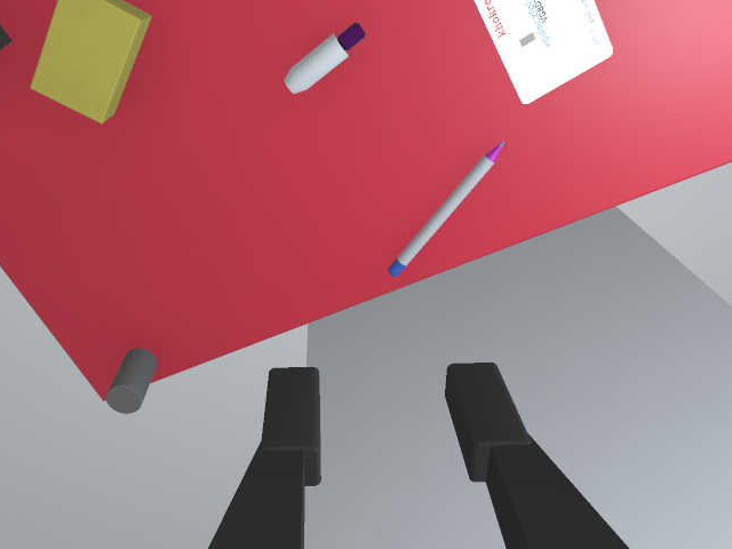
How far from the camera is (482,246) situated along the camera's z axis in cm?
40.4

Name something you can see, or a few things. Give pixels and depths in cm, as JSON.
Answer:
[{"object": "pen", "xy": [445, 211], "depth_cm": 38.3}, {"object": "plug", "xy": [323, 58], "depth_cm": 33.1}, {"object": "cylinder", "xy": [132, 381], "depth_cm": 39.2}, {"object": "card", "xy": [544, 41], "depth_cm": 34.8}, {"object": "block", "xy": [89, 55], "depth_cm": 31.1}]

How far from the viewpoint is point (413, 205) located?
388 millimetres

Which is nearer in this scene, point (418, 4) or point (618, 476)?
point (418, 4)

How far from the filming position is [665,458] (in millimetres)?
654

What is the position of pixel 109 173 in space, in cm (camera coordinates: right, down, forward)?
(-15.5, -6.1, 36.5)

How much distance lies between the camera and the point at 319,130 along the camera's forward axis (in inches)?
14.28

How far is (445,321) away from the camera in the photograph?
3.284ft

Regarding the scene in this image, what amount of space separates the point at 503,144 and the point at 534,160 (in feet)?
0.072

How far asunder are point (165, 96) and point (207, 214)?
0.074 m

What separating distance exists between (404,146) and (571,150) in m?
0.099

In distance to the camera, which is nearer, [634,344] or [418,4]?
[418,4]

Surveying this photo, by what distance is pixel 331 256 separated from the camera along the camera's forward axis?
1.315 ft

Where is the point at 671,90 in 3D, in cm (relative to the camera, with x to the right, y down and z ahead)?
(17.3, -10.4, 36.7)

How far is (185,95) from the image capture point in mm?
348

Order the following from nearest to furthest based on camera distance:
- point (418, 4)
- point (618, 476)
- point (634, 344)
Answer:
point (418, 4) < point (618, 476) < point (634, 344)

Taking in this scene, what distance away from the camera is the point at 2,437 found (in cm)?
142.8

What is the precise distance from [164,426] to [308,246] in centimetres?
119.3
